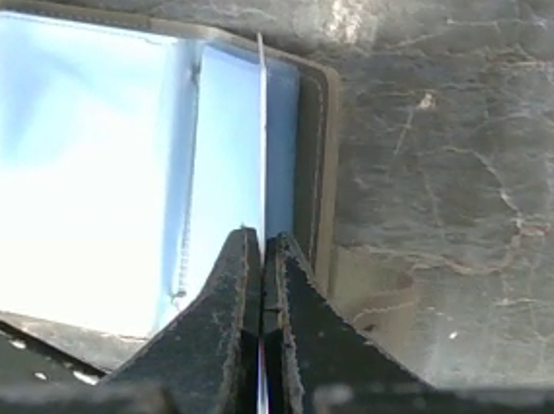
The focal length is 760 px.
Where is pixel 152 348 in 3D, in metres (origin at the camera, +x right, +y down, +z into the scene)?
(-0.015, 0.017, 0.093)

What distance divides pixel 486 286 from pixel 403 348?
32mm

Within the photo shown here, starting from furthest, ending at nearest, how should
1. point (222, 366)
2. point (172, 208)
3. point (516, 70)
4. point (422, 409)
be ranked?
point (172, 208) → point (516, 70) → point (222, 366) → point (422, 409)

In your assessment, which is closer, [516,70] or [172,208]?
[516,70]

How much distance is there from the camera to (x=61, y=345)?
0.899 feet

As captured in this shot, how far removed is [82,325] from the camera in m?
0.243

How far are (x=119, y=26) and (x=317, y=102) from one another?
0.070 meters

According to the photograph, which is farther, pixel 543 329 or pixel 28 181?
pixel 28 181

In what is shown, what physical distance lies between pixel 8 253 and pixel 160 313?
5.2 centimetres

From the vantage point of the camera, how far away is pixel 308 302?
0.353 ft

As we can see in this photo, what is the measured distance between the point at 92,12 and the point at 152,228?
2.86 inches

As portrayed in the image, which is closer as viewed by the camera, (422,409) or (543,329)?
(422,409)

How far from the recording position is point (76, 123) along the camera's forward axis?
226mm

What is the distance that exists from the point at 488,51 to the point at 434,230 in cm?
5.1

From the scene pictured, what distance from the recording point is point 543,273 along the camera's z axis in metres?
0.206

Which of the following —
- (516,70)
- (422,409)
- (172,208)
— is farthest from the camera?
(172,208)

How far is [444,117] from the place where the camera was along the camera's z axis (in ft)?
0.677

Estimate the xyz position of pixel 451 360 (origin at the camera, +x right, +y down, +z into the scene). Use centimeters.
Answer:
(5.0, 4.4, 22.1)

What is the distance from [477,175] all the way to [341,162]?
3.8cm

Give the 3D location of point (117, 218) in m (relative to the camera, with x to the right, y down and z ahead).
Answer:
(-0.048, 0.003, 0.230)

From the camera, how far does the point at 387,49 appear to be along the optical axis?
0.208 metres

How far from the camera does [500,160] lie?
20.4 cm

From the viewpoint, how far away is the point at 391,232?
21.9 cm
